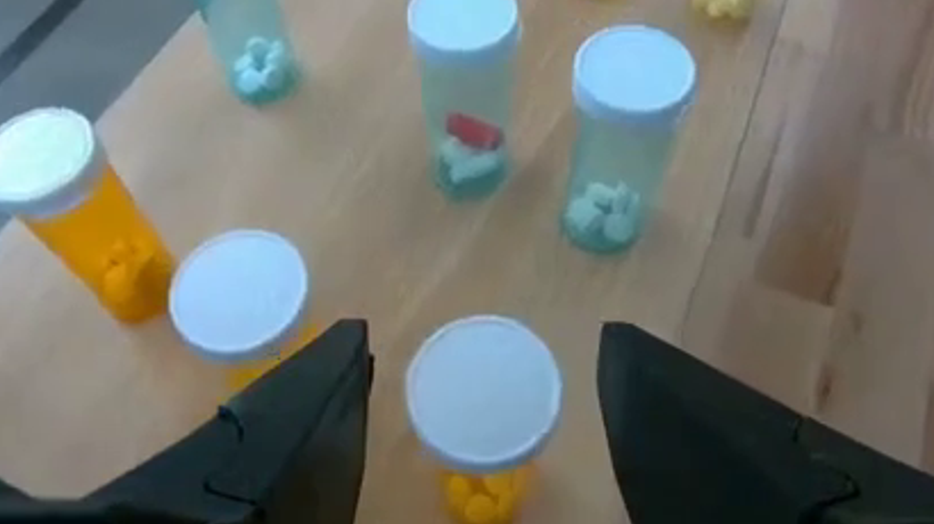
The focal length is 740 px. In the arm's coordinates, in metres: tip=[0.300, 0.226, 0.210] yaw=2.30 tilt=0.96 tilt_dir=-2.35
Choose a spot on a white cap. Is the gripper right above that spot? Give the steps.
White cap: at (484, 379)
Going straight down, the gripper lands at: (501, 400)
Error right in the image ≈ -0.003 m
Error up in the image ≈ 0.004 m
Image right, in the arm's axes = (cos(yaw), sin(yaw)) = (cos(2.30), sin(2.30)) = (-0.666, 0.746)
Image up, in the arm's axes = (-sin(yaw), cos(yaw)) = (-0.746, -0.666)
Move = error right · image right + error up · image up = -0.003 · (-0.666, 0.746) + 0.004 · (-0.746, -0.666) = (-0.001, -0.005) m
Target = tip + move = (0.300, 0.226) + (-0.001, -0.005) = (0.299, 0.221) m
Distance to move = √((-0.001)² + (-0.005)²) = 0.005 m
Lined up (within 0.02 m)? 0.005 < 0.02, so yes
